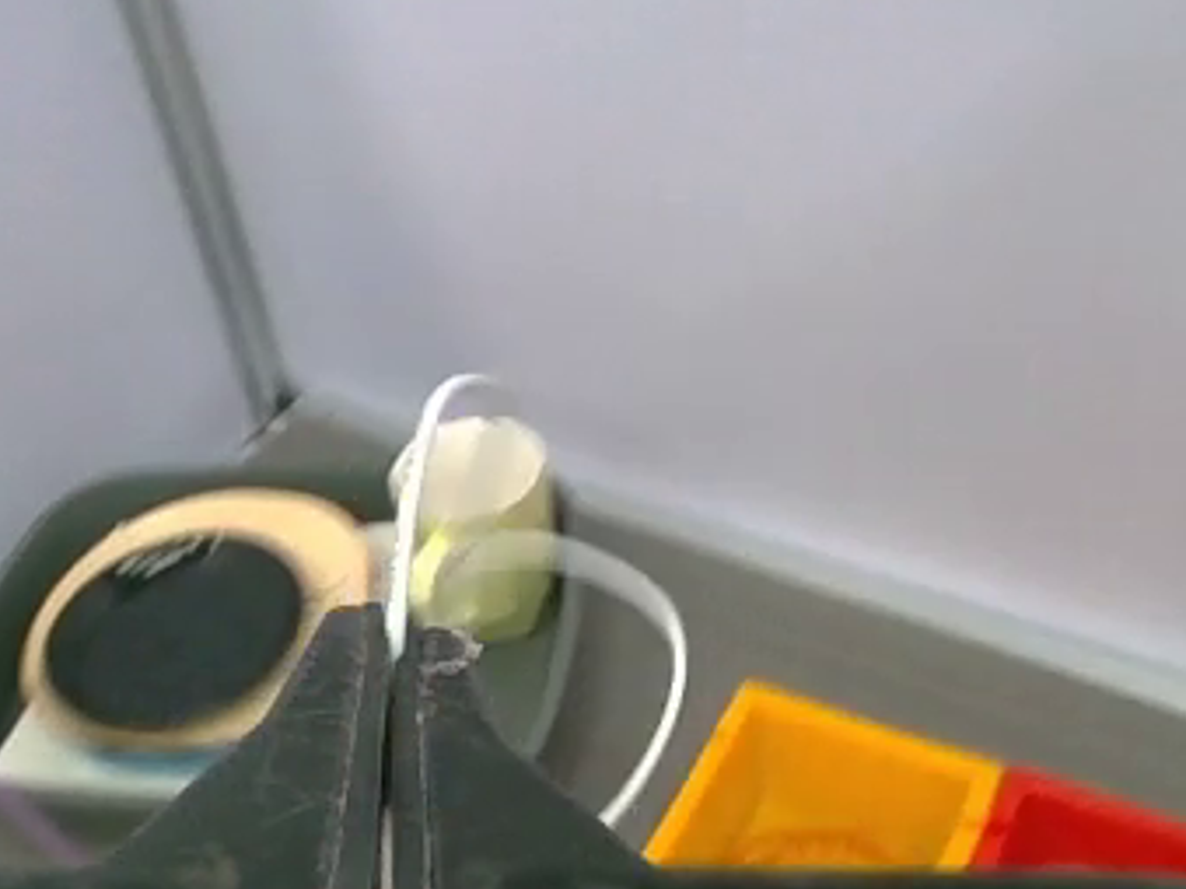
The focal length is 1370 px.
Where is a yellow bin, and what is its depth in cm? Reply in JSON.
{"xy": [802, 782], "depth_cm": 64.5}
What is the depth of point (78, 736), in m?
0.723
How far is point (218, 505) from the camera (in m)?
0.834
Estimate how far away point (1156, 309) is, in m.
0.598
